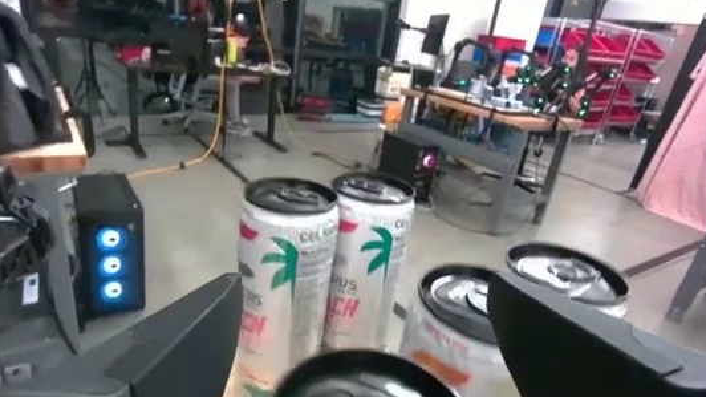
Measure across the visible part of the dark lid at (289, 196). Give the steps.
Actual size ~ 5.2 cm
Edge pixels: (244, 196), (336, 196)
Size in the image = 336 - 244 = 92 px
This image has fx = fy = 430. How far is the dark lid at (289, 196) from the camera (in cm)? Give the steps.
Depth = focal length * actual size / size in the image = 430 * 5.2 / 92 = 24.3 cm
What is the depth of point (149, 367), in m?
0.062
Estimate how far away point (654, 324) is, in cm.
224.2
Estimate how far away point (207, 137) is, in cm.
403.8
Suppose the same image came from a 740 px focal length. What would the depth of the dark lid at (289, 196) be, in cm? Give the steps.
Depth = focal length * actual size / size in the image = 740 * 5.2 / 92 = 41.8 cm
